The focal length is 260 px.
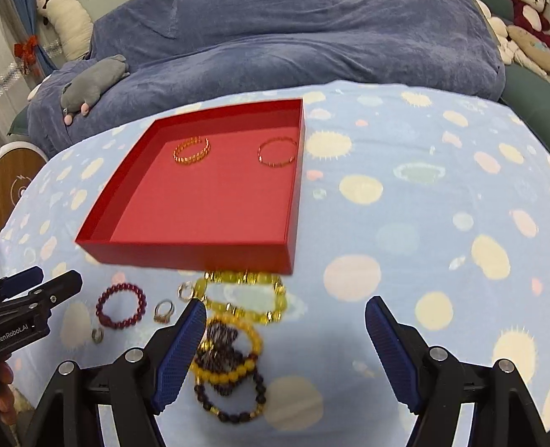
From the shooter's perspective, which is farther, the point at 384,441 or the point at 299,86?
the point at 299,86

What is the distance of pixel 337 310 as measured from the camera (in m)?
0.20

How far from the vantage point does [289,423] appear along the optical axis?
146mm

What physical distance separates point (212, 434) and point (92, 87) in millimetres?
1352

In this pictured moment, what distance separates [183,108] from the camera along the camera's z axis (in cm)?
49.6

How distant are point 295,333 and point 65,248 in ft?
1.16

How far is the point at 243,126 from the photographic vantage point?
37.3 cm

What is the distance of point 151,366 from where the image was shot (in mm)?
67

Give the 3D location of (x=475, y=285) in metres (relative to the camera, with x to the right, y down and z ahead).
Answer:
(0.182, 0.054, 0.179)

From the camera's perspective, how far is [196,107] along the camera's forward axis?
48.2cm

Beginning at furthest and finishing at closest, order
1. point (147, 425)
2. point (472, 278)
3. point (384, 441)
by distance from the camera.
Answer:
point (472, 278) → point (384, 441) → point (147, 425)

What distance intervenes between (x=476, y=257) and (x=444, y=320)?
0.255 ft

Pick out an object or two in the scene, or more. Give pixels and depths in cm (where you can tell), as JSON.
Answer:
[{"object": "red tray", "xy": [183, 256], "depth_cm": 21.7}, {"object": "dark red bead bracelet", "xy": [121, 305]}, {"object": "light blue spotted cloth", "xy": [452, 206], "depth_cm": 23.6}, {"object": "thin red bangle", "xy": [278, 153]}, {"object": "orange bead bracelet", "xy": [230, 348]}, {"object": "gold cuff bracelet", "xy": [191, 151]}]

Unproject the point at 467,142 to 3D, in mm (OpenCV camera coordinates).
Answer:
(291, -129, 302)

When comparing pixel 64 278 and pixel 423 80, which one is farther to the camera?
pixel 423 80

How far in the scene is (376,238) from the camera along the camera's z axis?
22.9 centimetres

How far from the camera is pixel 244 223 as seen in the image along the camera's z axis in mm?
265

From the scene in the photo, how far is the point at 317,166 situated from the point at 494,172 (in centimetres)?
25.3
